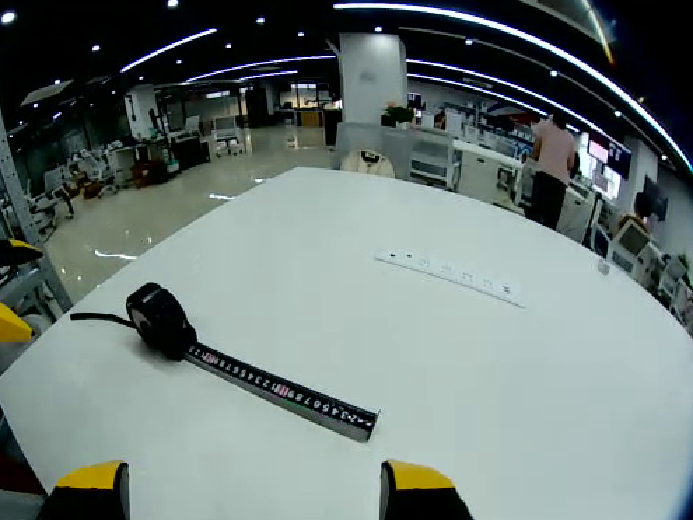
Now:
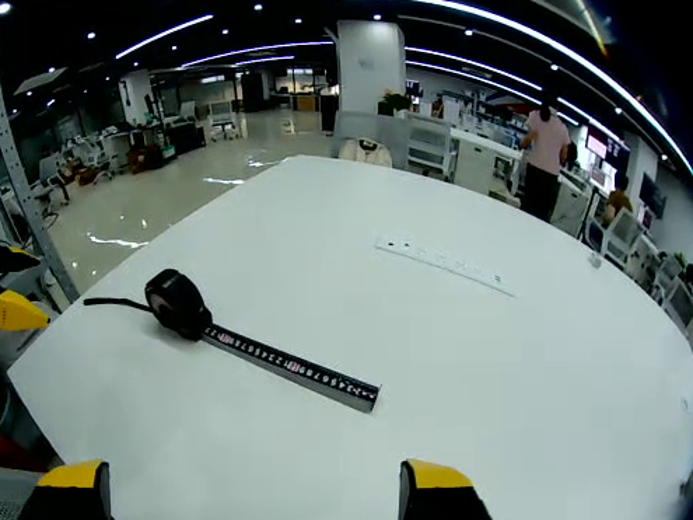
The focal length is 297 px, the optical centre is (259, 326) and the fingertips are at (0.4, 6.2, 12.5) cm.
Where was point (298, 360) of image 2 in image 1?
[287, 383]
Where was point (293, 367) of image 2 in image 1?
[281, 391]
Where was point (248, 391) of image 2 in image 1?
[234, 416]
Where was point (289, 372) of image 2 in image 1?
[276, 396]
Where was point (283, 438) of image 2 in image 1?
[268, 469]
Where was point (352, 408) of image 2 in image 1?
[345, 437]
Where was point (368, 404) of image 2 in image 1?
[364, 432]
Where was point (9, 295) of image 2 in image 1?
out of view
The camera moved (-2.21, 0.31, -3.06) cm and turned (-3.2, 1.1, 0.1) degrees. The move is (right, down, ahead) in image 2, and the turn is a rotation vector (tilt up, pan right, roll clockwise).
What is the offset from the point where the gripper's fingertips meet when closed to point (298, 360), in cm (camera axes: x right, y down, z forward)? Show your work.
Same point in image 1: (287, 383)
Lens distortion: small
Corrected for the turn = (287, 383) rotated by (3.2, -1.1, -0.1) degrees = (281, 366)
Shift in x = 281 - 298 = -17 px
Pixels from centre = 281 - 259 = 22 px
Depth = (focal length * move right - pixels from centre * move ahead) / shift = (297 * (-2.21) - 22 * (-3.06)) / (-17) = (-656.37 - (-67.32)) / (-17) = -589.05 / (-17) = 34.6 cm
Right of the camera ~ 4.7 cm
Down from the camera ~ 4.1 cm
From the fingertips = (right, down, depth) - fingertips = (4.7, 4.1, 34.6) - (0.4, 6.2, 12.5) = (4.3, -2.1, 22.1) cm
Between the fingers? no
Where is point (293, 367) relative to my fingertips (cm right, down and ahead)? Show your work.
Same point in image 1: (281, 391)
Lens distortion: small
Corrected for the turn = (281, 391) rotated by (3.2, -1.1, -0.1) degrees = (275, 374)
Shift in x = 275 - 293 = -18 px
Pixels from centre = 275 - 259 = 16 px
Depth = (focal length * move right - pixels from centre * move ahead) / shift = (297 * (-2.21) - 16 * (-3.06)) / (-18) = (-656.37 - (-48.96)) / (-18) = -607.41 / (-18) = 33.7 cm
Right of the camera ~ 3.9 cm
Down from the camera ~ 4.8 cm
From the fingertips = (right, down, depth) - fingertips = (3.9, 4.8, 33.7) - (0.4, 6.2, 12.5) = (3.5, -1.4, 21.2) cm
Between the fingers? no
